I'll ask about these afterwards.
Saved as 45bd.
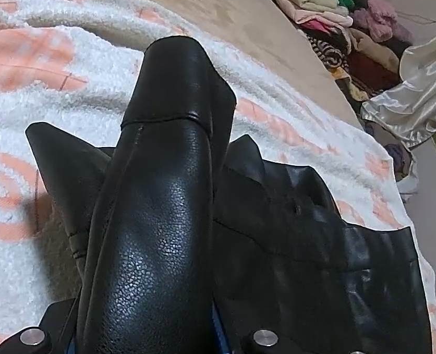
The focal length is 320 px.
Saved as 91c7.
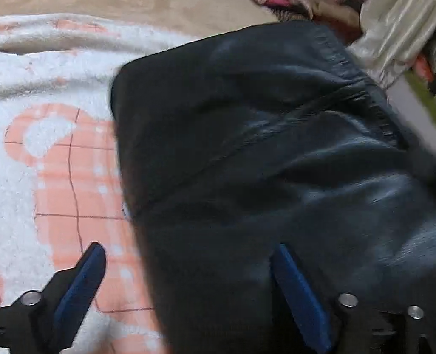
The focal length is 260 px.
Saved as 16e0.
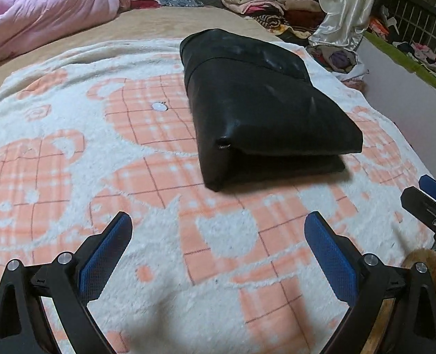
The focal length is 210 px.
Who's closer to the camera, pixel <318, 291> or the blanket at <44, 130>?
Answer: pixel <318, 291>
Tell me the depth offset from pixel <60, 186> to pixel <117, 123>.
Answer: ~8.4 cm
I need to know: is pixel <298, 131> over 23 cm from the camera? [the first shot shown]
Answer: yep
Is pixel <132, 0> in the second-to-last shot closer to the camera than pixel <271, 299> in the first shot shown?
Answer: nope
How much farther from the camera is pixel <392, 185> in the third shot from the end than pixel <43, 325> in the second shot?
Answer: 70.0 cm
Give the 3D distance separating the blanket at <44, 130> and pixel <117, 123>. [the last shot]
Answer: ~13.3 cm
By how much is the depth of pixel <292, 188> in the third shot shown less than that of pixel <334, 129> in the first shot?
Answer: 40.9 cm
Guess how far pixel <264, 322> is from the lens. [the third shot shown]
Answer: ~15.6 cm
